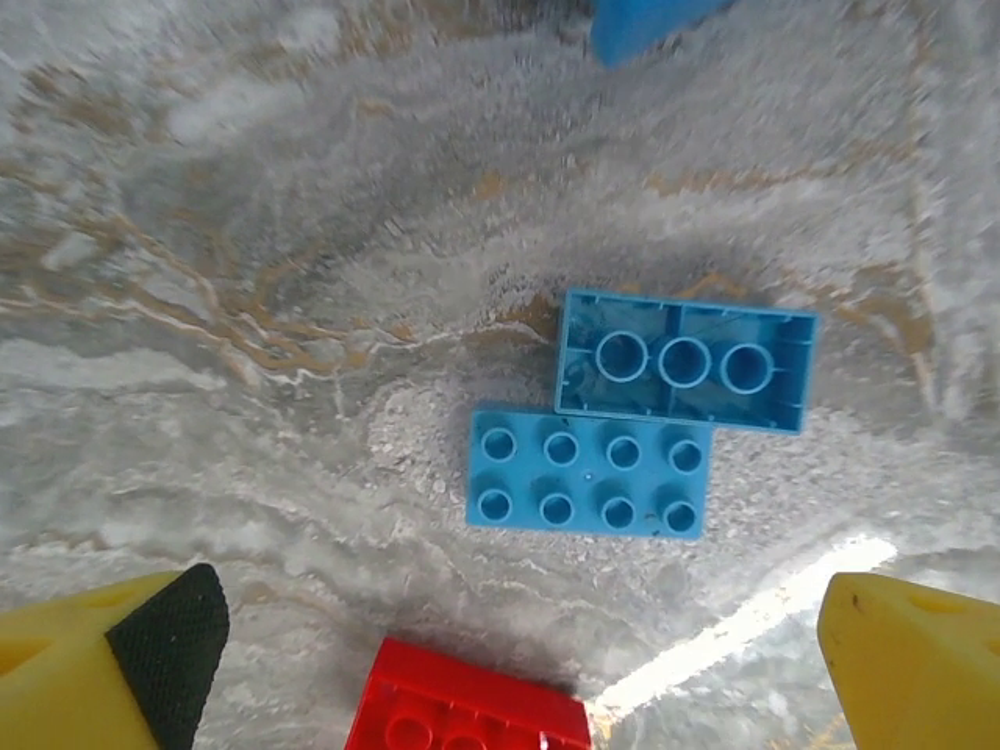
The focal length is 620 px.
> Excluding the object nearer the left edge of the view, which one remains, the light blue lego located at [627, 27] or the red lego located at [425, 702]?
the light blue lego
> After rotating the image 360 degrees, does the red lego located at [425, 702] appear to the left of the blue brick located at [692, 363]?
yes
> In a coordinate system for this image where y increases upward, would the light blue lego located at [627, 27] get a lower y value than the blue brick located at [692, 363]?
no
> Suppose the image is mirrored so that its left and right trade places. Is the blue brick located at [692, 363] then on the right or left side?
left
